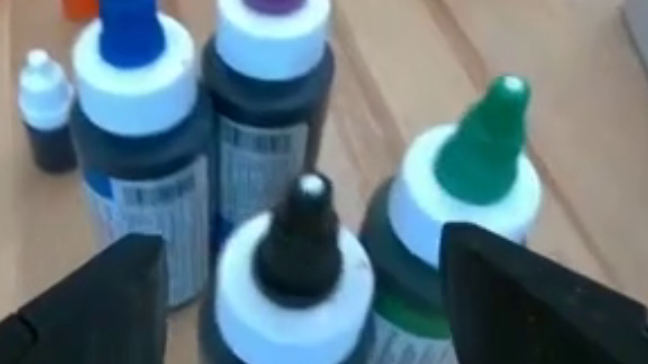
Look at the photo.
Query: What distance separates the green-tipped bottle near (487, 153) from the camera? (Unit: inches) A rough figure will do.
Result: 5 inches
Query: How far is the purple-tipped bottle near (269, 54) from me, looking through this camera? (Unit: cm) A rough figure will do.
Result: 17 centimetres
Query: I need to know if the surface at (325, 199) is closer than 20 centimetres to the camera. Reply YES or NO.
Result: YES
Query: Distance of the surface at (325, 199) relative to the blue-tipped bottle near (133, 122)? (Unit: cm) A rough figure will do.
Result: 7 centimetres
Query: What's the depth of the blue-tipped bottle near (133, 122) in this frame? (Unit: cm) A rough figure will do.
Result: 16 centimetres
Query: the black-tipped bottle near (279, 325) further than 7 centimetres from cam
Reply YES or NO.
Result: YES
